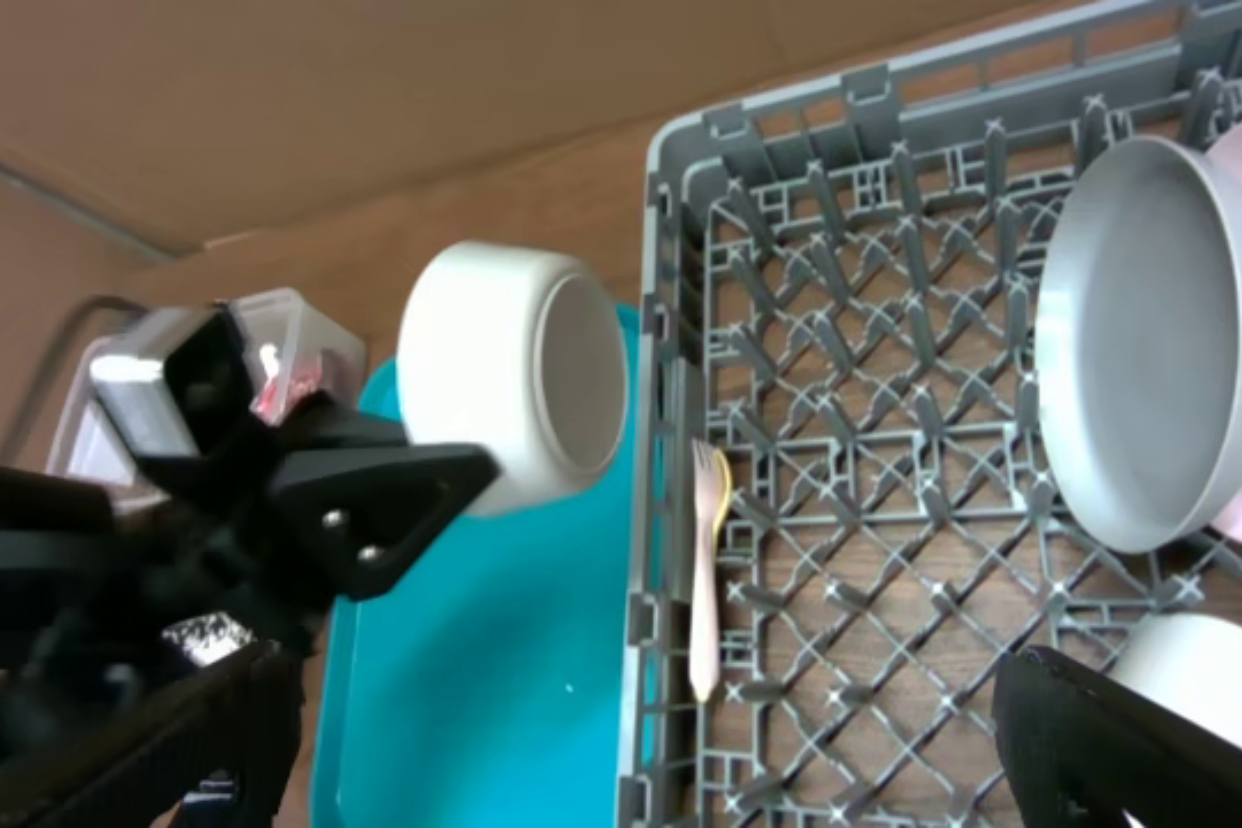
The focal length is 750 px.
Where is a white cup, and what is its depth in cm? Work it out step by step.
Position in the image: (511, 359)
Edges: (502, 246), (523, 507)
Size in pixels = sqrt((523 - 502)**2 + (507 - 246)**2) = 262 px
Real size ~ 10.3 cm
Depth = focal length * real size / size in pixels = 750 * 10.3 / 262 = 29.5 cm
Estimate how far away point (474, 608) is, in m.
0.582
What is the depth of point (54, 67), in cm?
68.0
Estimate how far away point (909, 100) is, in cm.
49.8
